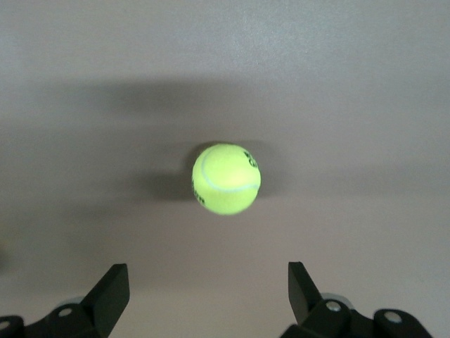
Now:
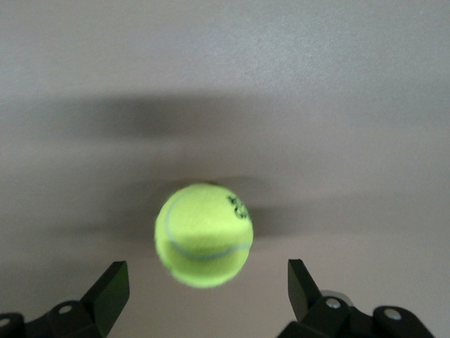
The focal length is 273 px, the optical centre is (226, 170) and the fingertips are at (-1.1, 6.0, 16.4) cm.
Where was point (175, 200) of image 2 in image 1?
[207, 153]
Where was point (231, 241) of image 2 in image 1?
[247, 181]
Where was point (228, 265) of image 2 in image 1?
[243, 198]
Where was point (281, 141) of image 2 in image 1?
[284, 115]
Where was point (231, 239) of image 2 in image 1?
[247, 179]
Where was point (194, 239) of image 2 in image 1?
[221, 178]
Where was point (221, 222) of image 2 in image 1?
[240, 167]
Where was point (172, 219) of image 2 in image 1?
[206, 165]
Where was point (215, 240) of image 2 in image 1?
[236, 180]
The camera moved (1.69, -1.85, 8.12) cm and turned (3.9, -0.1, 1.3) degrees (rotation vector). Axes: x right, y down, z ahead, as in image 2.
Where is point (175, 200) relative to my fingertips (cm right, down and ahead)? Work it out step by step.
Match in image 1: (207, 153)
Lens distortion: small
Corrected for the turn = (207, 153) rotated by (-3.9, 0.1, -1.3) degrees = (207, 172)
Parallax in x = 207 - 175 = 32 px
Pixels from centre = 207 - 226 = -19 px
Depth = (focal length * move right - pixels from centre * move ahead) / parallax = (273 * 1.69 - (-19) * 8.12) / 32 = (461.37 - (-154.28)) / 32 = 615.65 / 32 = 19.2 cm
Right of the camera = (x - centre x) * depth / focal length = (175 - 226) * 19.2 / 273 = -3.6 cm
Down from the camera = (y - centre y) * depth / focal length = (200 - 170) * 19.2 / 273 = 2.1 cm
Offset = (right, down, depth) - fingertips = (-3.6, 2.1, 19.2) - (-1.1, 6.0, 16.4) = (-2.5, -3.9, 2.8) cm
Would the fingertips close on that exact spot? no
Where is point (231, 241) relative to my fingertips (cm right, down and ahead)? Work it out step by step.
Match in image 1: (247, 181)
Lens distortion: small
Corrected for the turn = (247, 181) rotated by (-3.9, 0.1, -1.3) degrees = (248, 199)
Parallax in y = 199 - 241 = -42 px
Pixels from centre = 199 - 170 = 29 px
Depth = (focal length * move down - pixels from centre * move ahead) / parallax = (273 * (-1.85) - 29 * 8.12) / (-42) = (-505.05 - 235.48) / (-42) = -740.53 / (-42) = 17.6 cm
Right of the camera = (x - centre x) * depth / focal length = (231 - 226) * 17.6 / 273 = 0.3 cm
Down from the camera = (y - centre y) * depth / focal length = (241 - 170) * 17.6 / 273 = 4.6 cm
Offset = (right, down, depth) - fingertips = (0.3, 4.6, 17.6) - (-1.1, 6.0, 16.4) = (1.4, -1.4, 1.2) cm
Would the fingertips close on that exact spot? maybe
